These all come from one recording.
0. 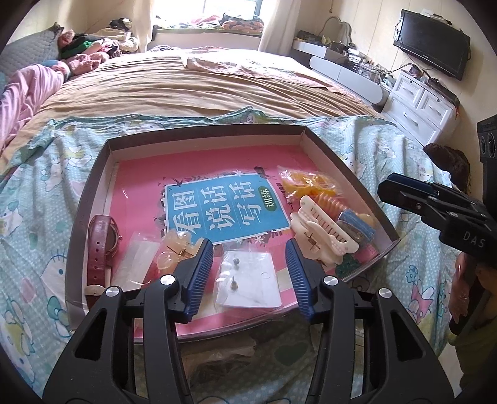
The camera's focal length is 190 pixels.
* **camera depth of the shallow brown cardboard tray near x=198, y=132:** 0.24 metres.
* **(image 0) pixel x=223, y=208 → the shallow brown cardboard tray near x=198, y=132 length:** 0.12 metres.
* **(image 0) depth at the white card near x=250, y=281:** 0.12 metres.
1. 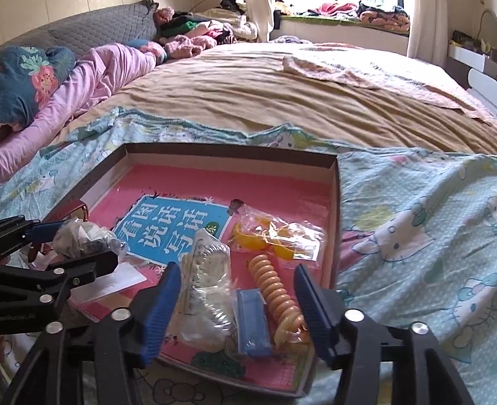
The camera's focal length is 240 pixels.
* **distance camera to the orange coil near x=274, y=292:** 0.16 metres.
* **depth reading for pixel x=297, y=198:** 0.25 metres.
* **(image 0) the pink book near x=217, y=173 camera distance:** 0.23 metres.
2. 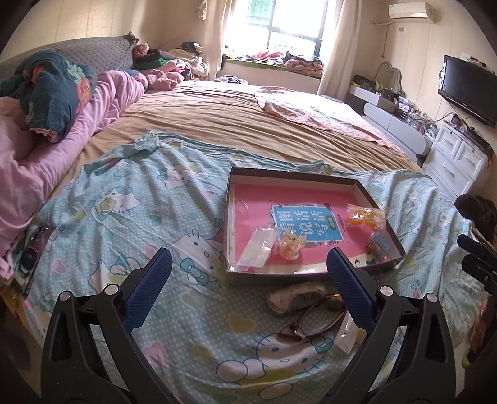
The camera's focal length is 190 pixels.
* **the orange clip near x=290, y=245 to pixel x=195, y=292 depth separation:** 0.05 metres.
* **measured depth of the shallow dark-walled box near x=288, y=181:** 0.40 metres.
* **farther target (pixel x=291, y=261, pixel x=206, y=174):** Pixel x=206, y=174.
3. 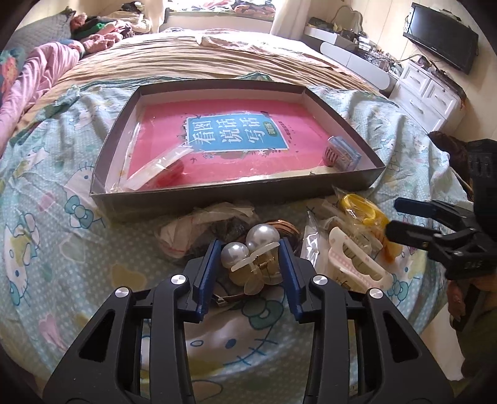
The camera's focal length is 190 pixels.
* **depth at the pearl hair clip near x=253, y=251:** 0.12 metres.
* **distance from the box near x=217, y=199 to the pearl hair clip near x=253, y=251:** 0.05 metres.
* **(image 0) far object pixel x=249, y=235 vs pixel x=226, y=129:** Pixel x=226, y=129.
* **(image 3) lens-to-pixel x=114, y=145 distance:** 0.16 metres.
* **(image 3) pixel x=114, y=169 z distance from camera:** 0.15 metres.
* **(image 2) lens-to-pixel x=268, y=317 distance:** 0.20 metres.
